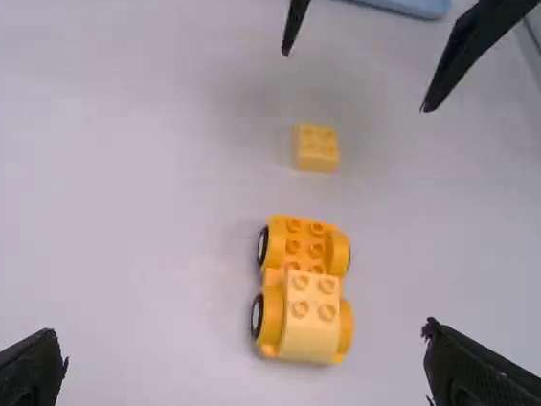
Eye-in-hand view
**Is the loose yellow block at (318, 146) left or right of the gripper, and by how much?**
right 62 mm

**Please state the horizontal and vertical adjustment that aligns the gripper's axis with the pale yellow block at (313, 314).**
right 40 mm, down 75 mm

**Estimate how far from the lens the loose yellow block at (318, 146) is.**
309 mm

